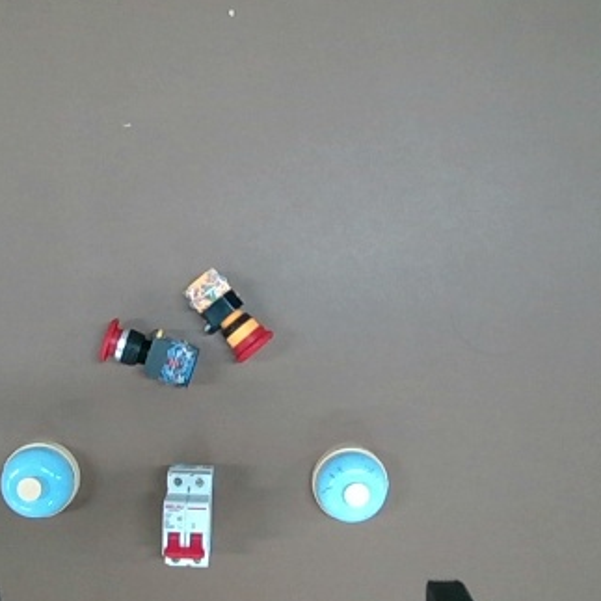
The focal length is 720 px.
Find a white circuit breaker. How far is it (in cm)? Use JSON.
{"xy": [188, 480], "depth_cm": 58.0}
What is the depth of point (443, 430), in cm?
62.4
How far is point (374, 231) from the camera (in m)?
0.613
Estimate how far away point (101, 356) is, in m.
0.614
